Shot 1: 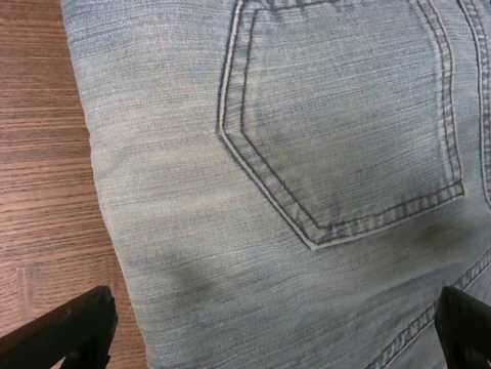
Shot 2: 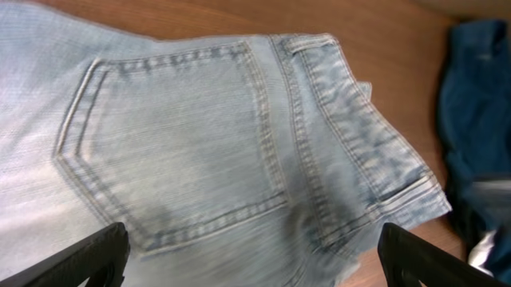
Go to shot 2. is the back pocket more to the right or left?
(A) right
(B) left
(B) left
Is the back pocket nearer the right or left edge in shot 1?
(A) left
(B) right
(B) right
